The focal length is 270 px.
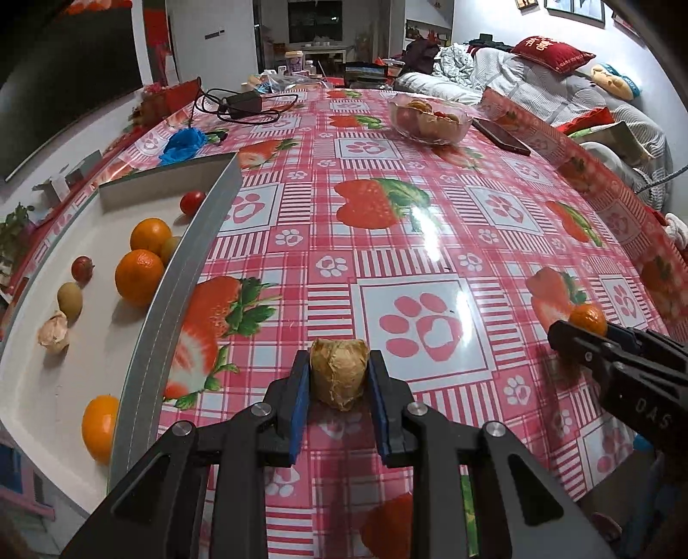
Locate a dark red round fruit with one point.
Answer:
[81,268]

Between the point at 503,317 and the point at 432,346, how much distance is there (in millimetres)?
56

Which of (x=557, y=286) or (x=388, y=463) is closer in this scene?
(x=388, y=463)

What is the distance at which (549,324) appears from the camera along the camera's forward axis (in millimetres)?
138

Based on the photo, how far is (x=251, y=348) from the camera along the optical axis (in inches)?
5.23

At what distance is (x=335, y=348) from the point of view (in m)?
0.106

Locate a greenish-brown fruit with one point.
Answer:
(70, 298)

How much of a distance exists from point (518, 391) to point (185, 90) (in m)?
2.945

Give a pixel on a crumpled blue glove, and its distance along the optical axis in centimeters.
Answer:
[185, 143], 29.9 centimeters

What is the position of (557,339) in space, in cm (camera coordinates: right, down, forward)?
(13.2, 2.8, 11.7)

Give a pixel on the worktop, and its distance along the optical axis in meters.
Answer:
[387,267], 0.167 meters

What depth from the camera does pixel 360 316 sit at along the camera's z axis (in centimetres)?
14.5

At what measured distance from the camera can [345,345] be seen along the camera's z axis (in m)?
0.107

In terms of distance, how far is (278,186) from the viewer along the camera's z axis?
0.226 m

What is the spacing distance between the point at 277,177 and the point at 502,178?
0.270 m

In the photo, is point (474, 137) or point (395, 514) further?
point (474, 137)

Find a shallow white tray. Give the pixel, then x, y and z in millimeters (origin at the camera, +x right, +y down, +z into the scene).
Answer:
[188, 257], at (-92, -22, 145)

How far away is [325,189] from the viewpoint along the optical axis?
22.1 centimetres

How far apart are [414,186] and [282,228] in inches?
5.18

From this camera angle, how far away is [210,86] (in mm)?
2899

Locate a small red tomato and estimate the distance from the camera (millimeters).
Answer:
[191,201], 189 millimeters

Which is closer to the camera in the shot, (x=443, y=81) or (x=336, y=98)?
(x=336, y=98)

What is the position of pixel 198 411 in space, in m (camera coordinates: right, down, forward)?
(-0.070, 0.060, 0.111)
